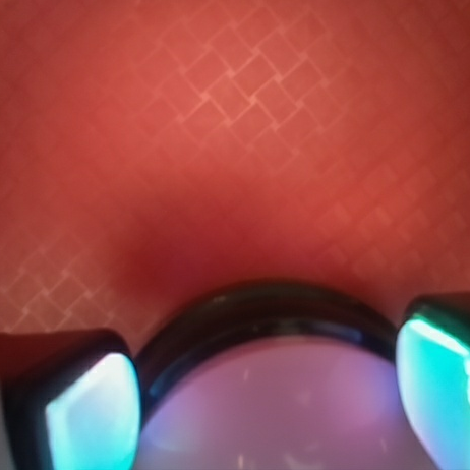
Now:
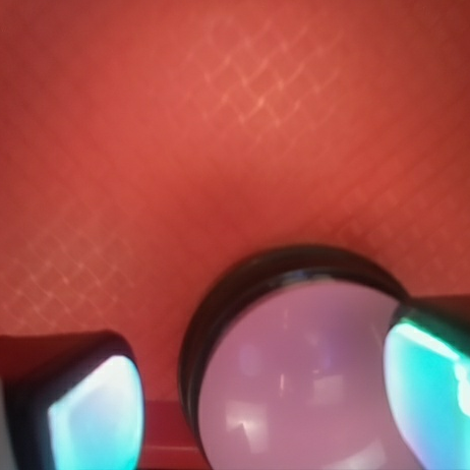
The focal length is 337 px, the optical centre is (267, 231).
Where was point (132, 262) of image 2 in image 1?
[50, 307]
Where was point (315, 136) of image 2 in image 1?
[282, 140]
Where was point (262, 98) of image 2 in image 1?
[210, 91]
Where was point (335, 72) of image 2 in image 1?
[304, 57]
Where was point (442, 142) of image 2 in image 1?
[445, 145]
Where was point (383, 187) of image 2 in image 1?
[371, 204]
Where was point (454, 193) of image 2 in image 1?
[462, 209]
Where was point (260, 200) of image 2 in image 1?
[213, 224]
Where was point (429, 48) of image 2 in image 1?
[425, 26]
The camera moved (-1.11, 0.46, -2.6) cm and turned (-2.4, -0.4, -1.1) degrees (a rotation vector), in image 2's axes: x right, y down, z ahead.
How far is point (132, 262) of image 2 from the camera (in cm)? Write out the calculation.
In image 1: (50, 307)
Lens distortion: too large to triangulate
Estimated depth ≈ 11.2 cm
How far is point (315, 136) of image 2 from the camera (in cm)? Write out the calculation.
In image 1: (282, 140)
Lens distortion: small
With the camera's turn undone = (282, 140) rotated by (2.4, 0.4, 1.1) degrees = (286, 125)
Shift in x = 286 − 315 = -29 px
Pixels from centre = 286 − 267 = 19 px
Depth = (focal length × move right − pixels from centre × move ahead) ÷ shift = (337 × (-1.11) − 19 × (-2.6)) ÷ (-29) = (-374.07 − (-49.4)) ÷ (-29) = -324.67 ÷ (-29) = 11.2 cm
